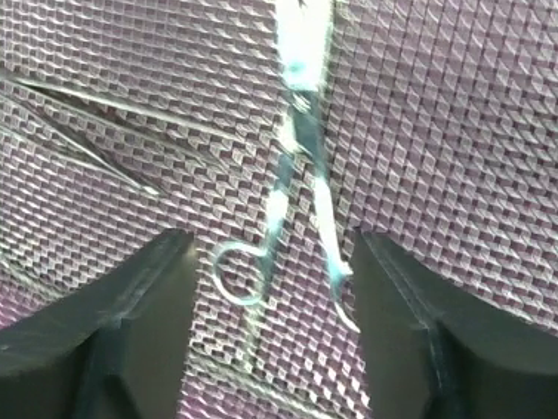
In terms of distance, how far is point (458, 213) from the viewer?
19.9 centimetres

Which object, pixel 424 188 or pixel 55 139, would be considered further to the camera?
pixel 55 139

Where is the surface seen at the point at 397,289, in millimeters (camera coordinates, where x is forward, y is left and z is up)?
(101, -20, -13)

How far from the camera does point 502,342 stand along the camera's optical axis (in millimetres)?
76

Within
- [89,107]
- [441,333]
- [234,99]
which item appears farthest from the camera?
[89,107]

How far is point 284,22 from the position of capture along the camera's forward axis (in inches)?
7.93

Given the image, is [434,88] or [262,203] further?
[262,203]

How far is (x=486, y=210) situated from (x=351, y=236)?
0.048m

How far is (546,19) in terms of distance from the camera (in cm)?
16.9

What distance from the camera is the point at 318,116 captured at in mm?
207

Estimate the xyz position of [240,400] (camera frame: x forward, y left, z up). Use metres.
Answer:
(0.263, 0.017, -0.083)

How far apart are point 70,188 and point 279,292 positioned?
0.109m

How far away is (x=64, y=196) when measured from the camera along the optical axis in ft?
0.885

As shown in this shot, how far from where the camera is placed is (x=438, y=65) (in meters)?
0.186

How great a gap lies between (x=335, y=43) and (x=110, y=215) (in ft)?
0.425

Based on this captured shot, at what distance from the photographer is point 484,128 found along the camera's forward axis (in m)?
0.186

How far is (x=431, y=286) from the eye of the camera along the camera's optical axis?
100 millimetres

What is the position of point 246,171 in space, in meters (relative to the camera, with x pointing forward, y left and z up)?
(0.226, 0.013, 0.015)

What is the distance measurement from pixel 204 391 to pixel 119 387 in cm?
19.9

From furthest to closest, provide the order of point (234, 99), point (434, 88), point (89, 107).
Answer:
point (89, 107), point (234, 99), point (434, 88)

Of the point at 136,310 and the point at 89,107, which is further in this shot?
the point at 89,107

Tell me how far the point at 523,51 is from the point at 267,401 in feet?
0.569

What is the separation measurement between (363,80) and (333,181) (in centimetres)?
3.8
